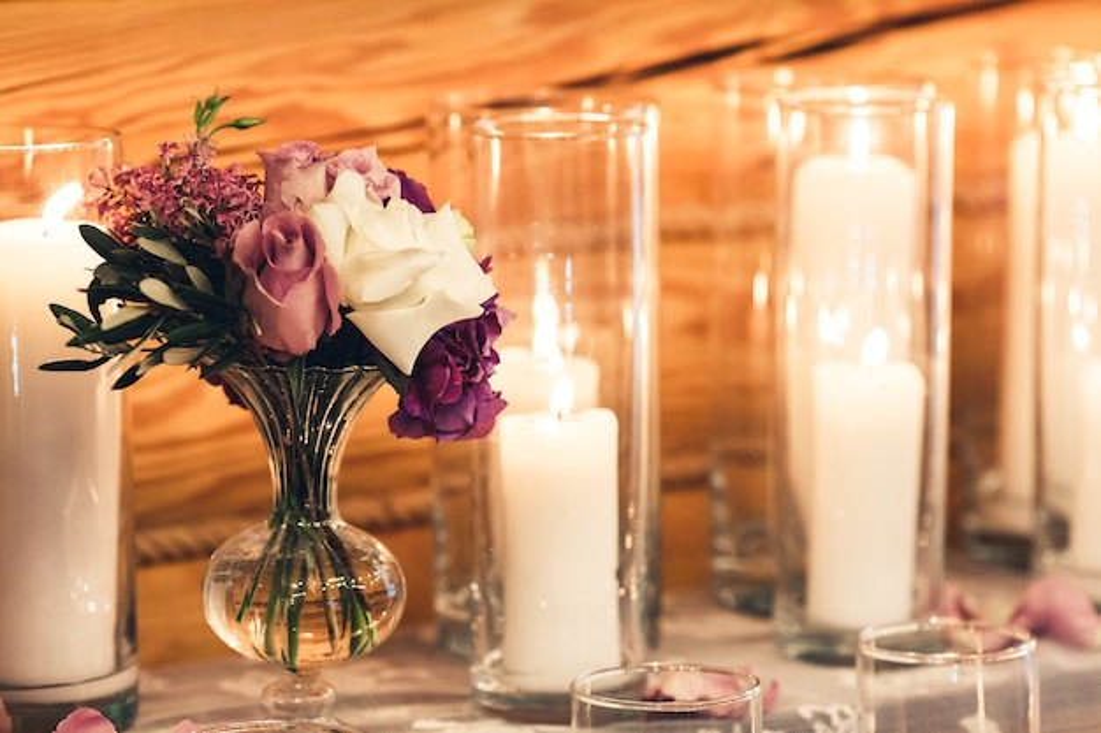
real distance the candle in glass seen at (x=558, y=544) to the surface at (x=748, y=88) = 0.29 m
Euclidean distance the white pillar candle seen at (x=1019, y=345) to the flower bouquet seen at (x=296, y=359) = 0.53 m
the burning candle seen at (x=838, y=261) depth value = 1.43 m
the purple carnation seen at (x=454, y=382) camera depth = 1.22 m
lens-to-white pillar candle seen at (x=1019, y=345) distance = 1.59 m
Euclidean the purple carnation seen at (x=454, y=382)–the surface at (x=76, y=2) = 0.29 m
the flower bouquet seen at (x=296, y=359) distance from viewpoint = 1.20 m
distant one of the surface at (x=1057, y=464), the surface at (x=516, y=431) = The surface at (x=1057, y=464)
